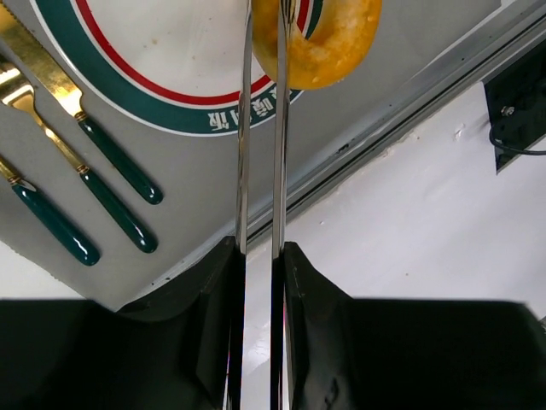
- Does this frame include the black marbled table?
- No
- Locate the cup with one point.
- Not in frame
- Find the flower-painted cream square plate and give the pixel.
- Not found
